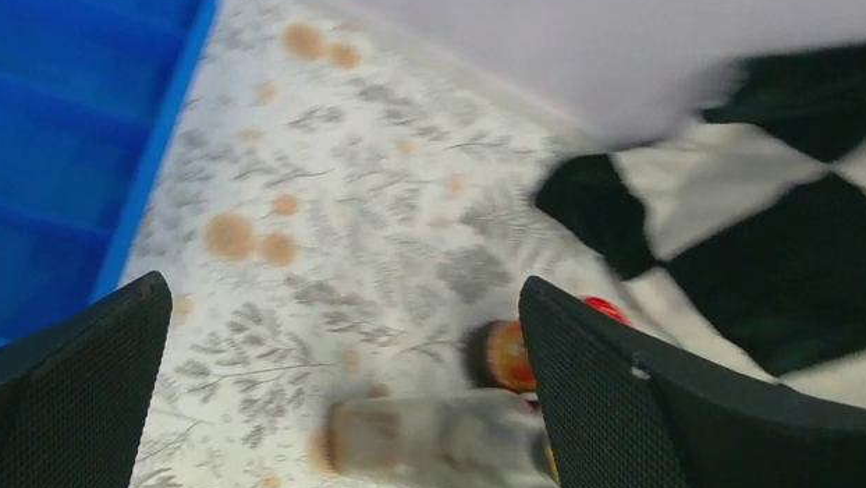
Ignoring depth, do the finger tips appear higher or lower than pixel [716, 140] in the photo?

Lower.

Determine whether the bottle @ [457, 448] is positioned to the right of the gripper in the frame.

Yep.

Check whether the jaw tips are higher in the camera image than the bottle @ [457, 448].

Yep.

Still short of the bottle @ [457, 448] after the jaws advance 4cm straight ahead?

Nope.

